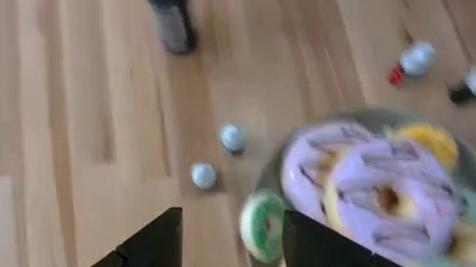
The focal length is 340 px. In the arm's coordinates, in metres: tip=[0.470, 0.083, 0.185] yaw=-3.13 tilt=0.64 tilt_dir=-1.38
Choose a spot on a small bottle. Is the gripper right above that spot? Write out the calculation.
Small bottle: at (179, 38)
Going straight down, the gripper lands at: (249, 247)
Gap right in the image: about -0.053 m
Gap up in the image: about 0.175 m
Image right, in the arm's axes = (cos(yaw), sin(yaw)) = (cos(-3.13), sin(-3.13)) = (-1.000, -0.012)
Image up, in the arm's axes = (-sin(yaw), cos(yaw)) = (0.012, -1.000)
Move = gap right * image right + gap up * image up = -0.053 * (-1.000, -0.012) + 0.175 * (0.012, -1.000) = (0.055, -0.174) m
Goal = tip + move = (0.470, 0.083) + (0.055, -0.174) = (0.525, -0.091) m
Length of the move = sqrt(0.055^2 + (-0.174)^2) = 0.182 m
Lined up (within 0.02 m)? 0.182 >= 0.02, so no
